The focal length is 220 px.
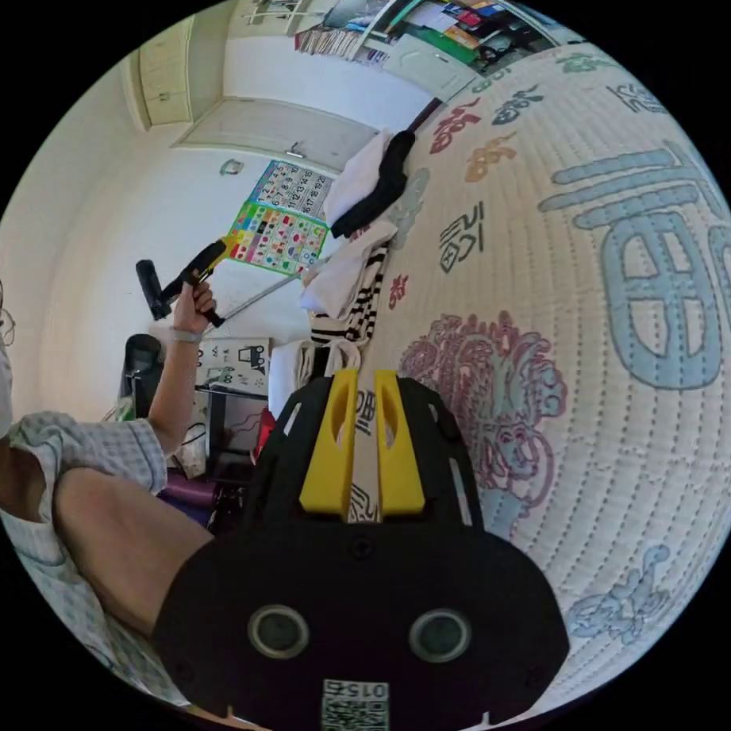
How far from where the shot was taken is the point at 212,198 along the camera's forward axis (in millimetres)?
1205

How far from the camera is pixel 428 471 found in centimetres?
6.5

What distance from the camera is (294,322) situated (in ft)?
5.106

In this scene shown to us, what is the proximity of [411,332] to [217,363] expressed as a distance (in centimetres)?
145.2

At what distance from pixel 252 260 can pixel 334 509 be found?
5.768 feet

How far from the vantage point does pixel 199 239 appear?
1.229m

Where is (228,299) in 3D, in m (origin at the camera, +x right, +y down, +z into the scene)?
(-0.974, -0.477, 1.377)

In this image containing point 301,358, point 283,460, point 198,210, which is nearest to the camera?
point 283,460

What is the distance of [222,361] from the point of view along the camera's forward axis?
4.185 ft

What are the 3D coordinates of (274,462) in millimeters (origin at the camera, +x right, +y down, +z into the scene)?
(-32, 33, 68)

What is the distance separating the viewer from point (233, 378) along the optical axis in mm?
1248

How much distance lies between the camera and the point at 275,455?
7.0 centimetres

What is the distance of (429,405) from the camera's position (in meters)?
0.092

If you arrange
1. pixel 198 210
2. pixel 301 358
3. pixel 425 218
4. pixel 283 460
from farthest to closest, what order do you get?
pixel 198 210 > pixel 301 358 > pixel 425 218 > pixel 283 460

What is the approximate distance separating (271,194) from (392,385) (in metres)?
1.983

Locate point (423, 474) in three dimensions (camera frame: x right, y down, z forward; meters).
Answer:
(0.019, 0.034, 0.064)

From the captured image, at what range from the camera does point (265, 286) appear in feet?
4.810

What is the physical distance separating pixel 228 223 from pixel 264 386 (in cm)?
126.4

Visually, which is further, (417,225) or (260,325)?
(260,325)

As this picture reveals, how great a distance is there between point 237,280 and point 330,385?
168.6 centimetres

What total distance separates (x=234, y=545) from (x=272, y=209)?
195.4 cm

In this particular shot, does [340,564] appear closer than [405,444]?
Yes

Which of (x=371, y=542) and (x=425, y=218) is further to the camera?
(x=425, y=218)
